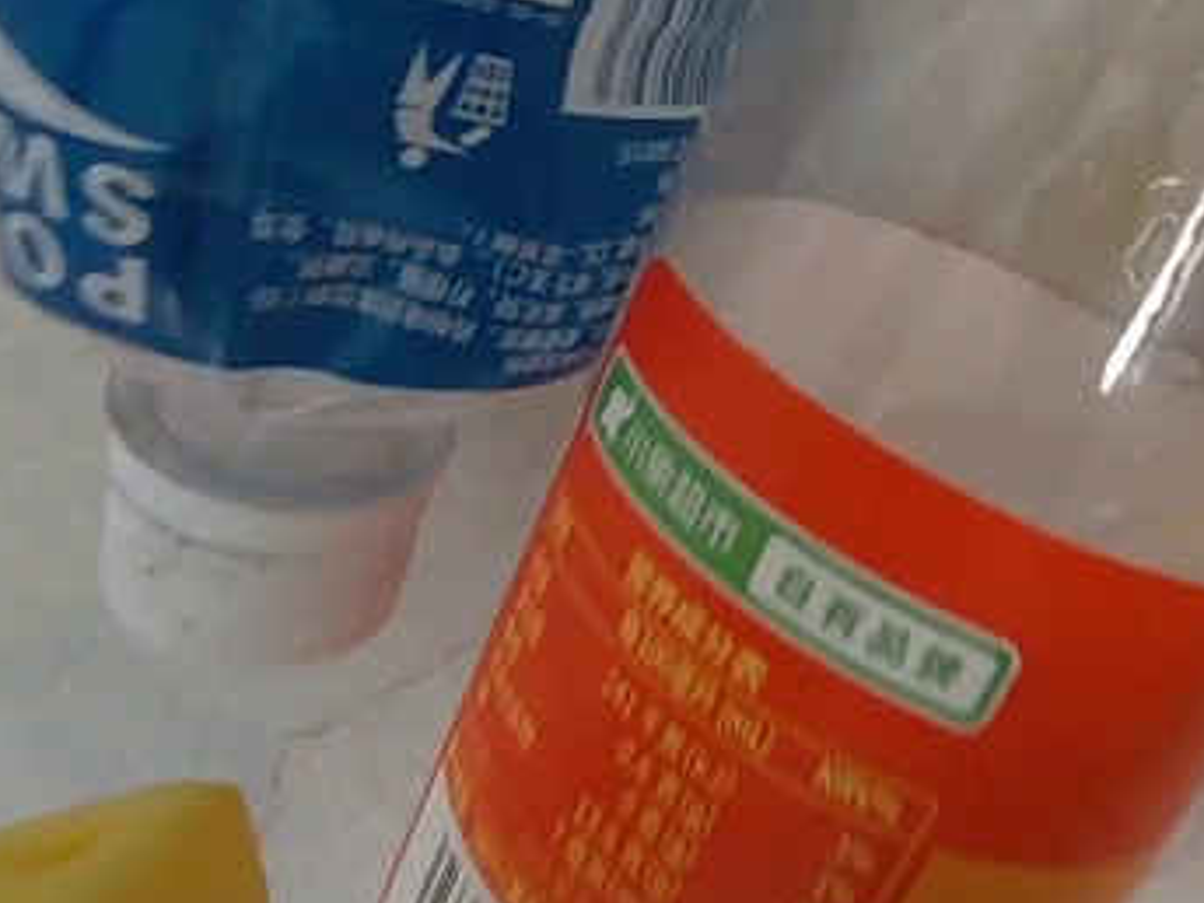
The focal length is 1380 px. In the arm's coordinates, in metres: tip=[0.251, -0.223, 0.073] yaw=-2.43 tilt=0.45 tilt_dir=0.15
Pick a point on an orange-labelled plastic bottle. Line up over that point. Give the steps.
Orange-labelled plastic bottle: at (862, 715)
Spot straight below the gripper: (817, 853)
Gap right in the image ≈ 0.005 m
Gap up in the image ≈ 0.013 m
Image right, in the arm's axes = (cos(yaw), sin(yaw)) = (cos(-2.43), sin(-2.43)) = (-0.757, -0.653)
Image up, in the arm's axes = (-sin(yaw), cos(yaw)) = (0.653, -0.757)
Move = gap right × image right + gap up × image up = 0.005 × (-0.757, -0.653) + 0.013 × (0.653, -0.757) = (0.005, -0.013) m
Target = tip + move = (0.251, -0.223) + (0.005, -0.013) = (0.256, -0.236) m
Distance to move = √(0.005² + (-0.013)²) = 0.014 m
Lined up before the move (within 0.02 m)? 0.014 < 0.02, so yes
